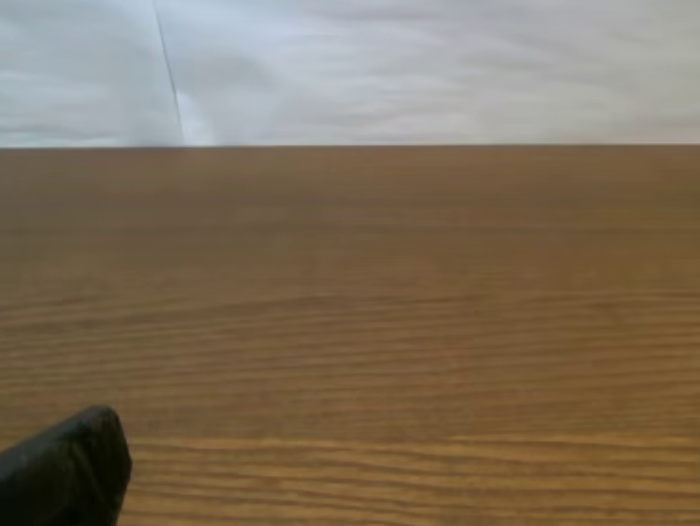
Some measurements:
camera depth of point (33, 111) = 65.1cm
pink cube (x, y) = no pink cube in view
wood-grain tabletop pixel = (434, 287)
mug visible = 0
